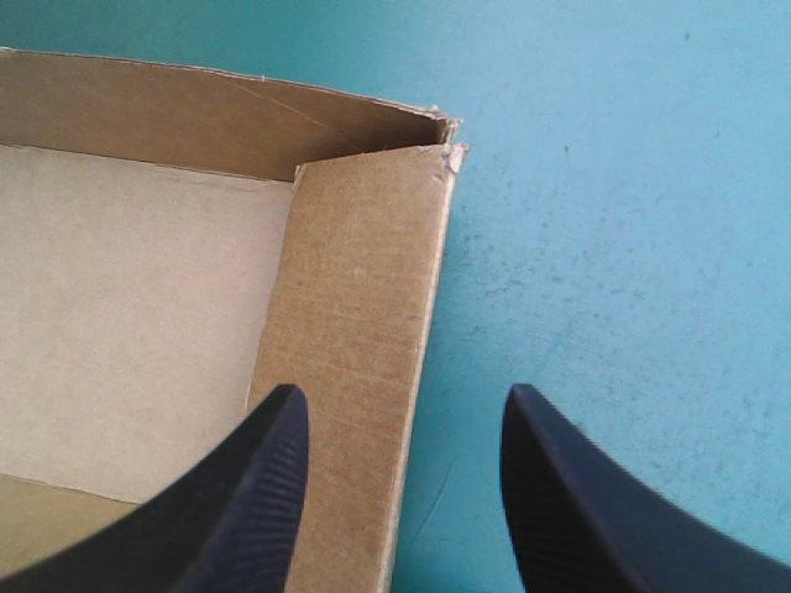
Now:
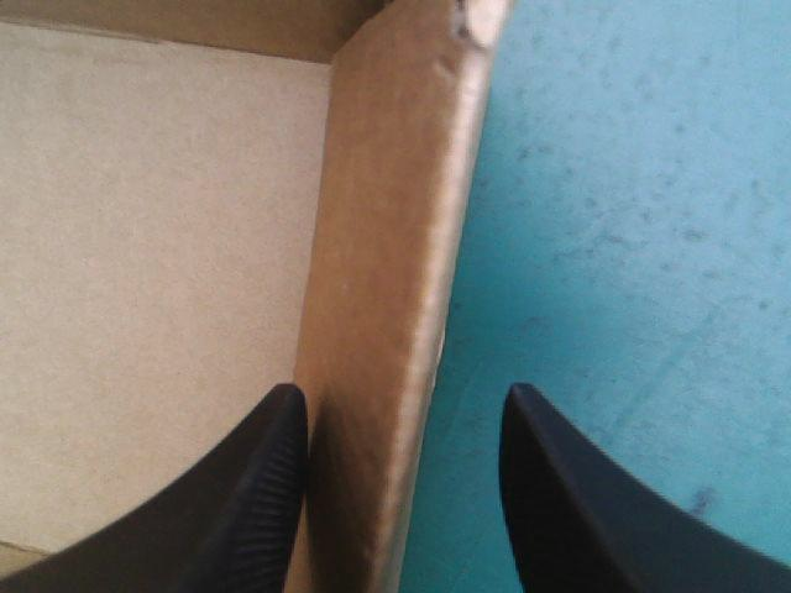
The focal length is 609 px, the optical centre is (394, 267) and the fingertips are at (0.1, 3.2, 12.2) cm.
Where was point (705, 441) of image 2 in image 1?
[574, 394]
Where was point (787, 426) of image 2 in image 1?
[617, 382]
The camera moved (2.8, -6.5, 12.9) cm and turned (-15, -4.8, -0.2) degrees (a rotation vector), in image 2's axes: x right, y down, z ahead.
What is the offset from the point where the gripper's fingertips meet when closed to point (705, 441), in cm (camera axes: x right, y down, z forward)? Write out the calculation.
Same point in image 1: (574, 394)
Lens distortion: small
With the camera's turn undone = (574, 394) rotated by (15, 4.8, 0.2) degrees = (627, 235)
Parallax in y = 235 − 441 = -206 px
Pixels from centre = 235 − 267 = -32 px
Depth = (focal length × move down − pixels from centre × move ahead) ÷ parallax = (609 × (-6.5) − (-32) × 12.9) ÷ (-206) = (-3958.5 − (-412.8)) ÷ (-206) = -3545.7 ÷ (-206) = 17.2 cm
Right of the camera = (x − centre x) × depth ÷ focal length = (705 − 394) × 17.2 ÷ 609 = 8.8 cm
Down from the camera = (y − centre y) × depth ÷ focal length = (441 − 267) × 17.2 ÷ 609 = 4.9 cm
From the fingertips = (right, down, depth) − fingertips = (8.8, 4.9, 17.2) − (0.1, 3.2, 12.2) = (8.7, 1.7, 5.0) cm
Would the fingertips close on that exact spot? no
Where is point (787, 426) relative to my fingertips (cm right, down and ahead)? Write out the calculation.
Same point in image 1: (617, 382)
Lens distortion: small
With the camera's turn undone = (617, 382) rotated by (15, 4.8, 0.2) degrees = (673, 223)
Parallax in y = 223 − 426 = -203 px
Pixels from centre = 223 − 267 = -44 px
Depth = (focal length × move down − pixels from centre × move ahead) ÷ parallax = (609 × (-6.5) − (-44) × 12.9) ÷ (-203) = (-3958.5 − (-567.6)) ÷ (-203) = -3390.9 ÷ (-203) = 16.7 cm
Right of the camera = (x − centre x) × depth ÷ focal length = (787 − 394) × 16.7 ÷ 609 = 10.8 cm
Down from the camera = (y − centre y) × depth ÷ focal length = (426 − 267) × 16.7 ÷ 609 = 4.4 cm
From the fingertips = (right, down, depth) − fingertips = (10.8, 4.4, 16.7) − (0.1, 3.2, 12.2) = (10.7, 1.2, 4.5) cm
Would the fingertips close on that exact spot? no
